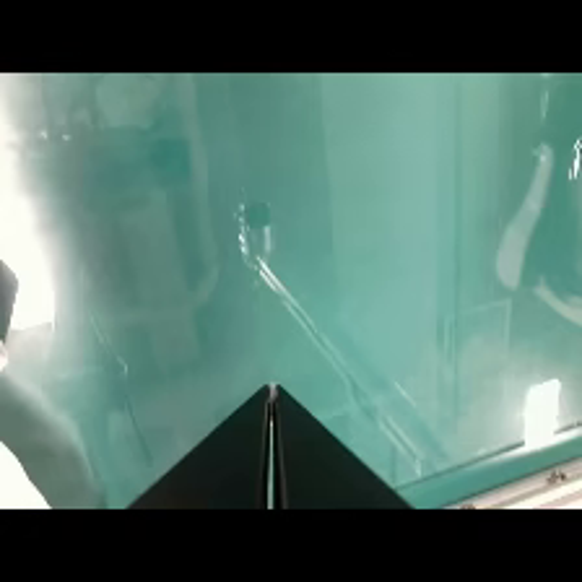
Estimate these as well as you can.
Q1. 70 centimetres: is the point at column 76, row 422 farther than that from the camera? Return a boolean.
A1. False

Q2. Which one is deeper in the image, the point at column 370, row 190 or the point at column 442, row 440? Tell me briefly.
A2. It would be the point at column 442, row 440.

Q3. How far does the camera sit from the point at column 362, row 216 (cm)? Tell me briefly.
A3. It's about 31.4 centimetres away.

